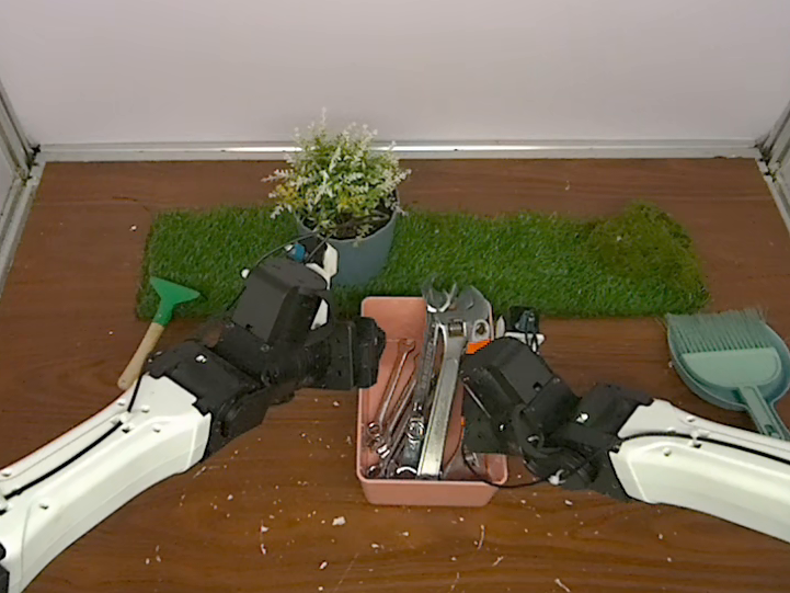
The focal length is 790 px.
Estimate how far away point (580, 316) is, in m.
1.040
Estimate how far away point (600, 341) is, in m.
1.025
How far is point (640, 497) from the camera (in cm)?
59.3
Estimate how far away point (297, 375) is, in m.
0.701
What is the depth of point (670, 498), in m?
0.576
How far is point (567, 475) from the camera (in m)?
0.616
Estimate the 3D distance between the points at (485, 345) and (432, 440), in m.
0.233
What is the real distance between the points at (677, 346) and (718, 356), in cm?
4.8
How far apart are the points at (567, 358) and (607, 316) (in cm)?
7.7
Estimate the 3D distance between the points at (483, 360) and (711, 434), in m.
0.190
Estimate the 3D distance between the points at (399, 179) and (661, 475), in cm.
49.6
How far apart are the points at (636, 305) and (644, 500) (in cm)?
47.9
